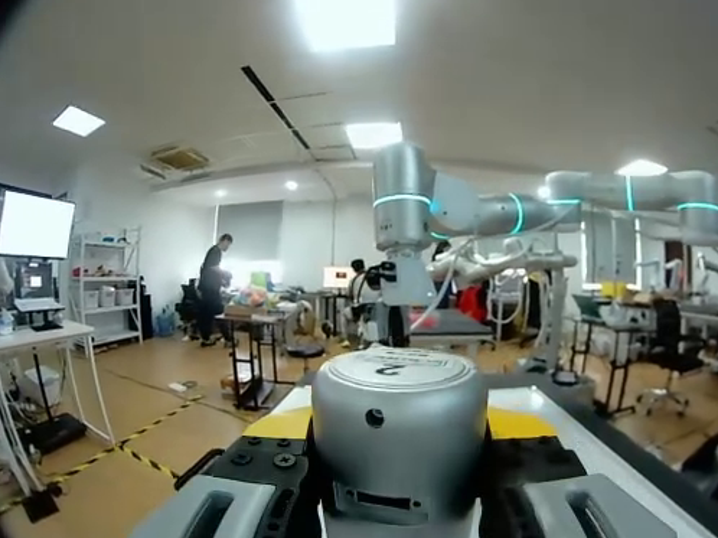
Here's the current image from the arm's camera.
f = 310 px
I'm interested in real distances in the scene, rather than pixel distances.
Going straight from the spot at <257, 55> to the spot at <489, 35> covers 165 cm.
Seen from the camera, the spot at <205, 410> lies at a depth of 200 cm.
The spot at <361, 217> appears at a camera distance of 497 cm.
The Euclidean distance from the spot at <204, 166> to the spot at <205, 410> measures 338 cm.
